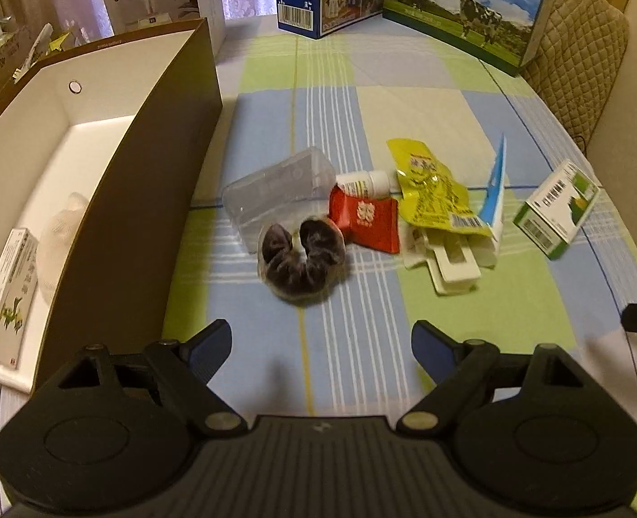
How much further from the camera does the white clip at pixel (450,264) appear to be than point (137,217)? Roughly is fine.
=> 42 millimeters.
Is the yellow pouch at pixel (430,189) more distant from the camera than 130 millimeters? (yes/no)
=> Yes.
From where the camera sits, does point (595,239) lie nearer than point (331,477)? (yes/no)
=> No.
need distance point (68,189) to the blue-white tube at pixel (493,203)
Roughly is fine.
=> 427 millimeters.
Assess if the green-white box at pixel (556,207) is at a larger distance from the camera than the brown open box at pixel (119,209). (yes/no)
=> Yes.
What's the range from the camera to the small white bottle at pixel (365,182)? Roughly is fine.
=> 269 millimeters.
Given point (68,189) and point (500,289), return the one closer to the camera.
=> Point (500,289).
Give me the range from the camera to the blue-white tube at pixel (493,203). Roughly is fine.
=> 248 millimeters.
